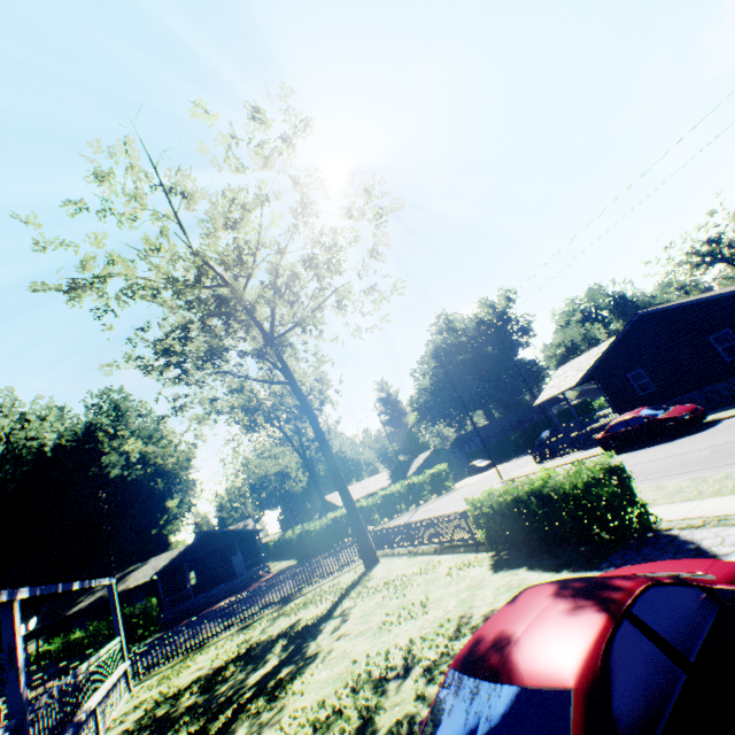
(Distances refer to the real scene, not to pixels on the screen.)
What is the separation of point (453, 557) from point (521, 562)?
13.4ft

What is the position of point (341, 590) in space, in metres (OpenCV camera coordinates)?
(-1.11, 9.56, 15.73)

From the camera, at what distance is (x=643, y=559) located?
724 centimetres

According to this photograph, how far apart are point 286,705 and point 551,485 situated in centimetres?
783

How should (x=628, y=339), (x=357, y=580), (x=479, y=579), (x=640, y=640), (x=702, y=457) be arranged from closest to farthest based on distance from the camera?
1. (x=640, y=640)
2. (x=479, y=579)
3. (x=702, y=457)
4. (x=357, y=580)
5. (x=628, y=339)

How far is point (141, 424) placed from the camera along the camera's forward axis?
59.6 meters

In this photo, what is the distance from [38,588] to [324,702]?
755cm

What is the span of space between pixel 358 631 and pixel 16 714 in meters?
7.36

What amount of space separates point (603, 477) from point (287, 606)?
1584 cm

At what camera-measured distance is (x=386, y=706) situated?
617 centimetres

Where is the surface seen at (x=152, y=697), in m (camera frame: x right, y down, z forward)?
(-7.38, 11.31, 12.59)

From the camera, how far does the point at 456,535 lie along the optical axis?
15070 mm

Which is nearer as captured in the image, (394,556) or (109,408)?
(394,556)

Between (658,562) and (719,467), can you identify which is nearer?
(658,562)

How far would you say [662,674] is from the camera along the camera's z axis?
8.86ft

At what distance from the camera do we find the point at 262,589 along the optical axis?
19.3m

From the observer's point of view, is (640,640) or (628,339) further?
(628,339)

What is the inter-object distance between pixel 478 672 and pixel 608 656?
3.31 feet

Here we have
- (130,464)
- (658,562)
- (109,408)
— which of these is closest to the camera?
(658,562)

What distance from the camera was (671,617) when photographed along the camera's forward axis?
312cm

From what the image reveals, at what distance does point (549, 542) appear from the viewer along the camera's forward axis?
9617 millimetres

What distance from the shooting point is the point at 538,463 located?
97.9ft

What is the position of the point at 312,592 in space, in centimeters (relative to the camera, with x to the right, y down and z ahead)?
(-280, 1152, 1886)
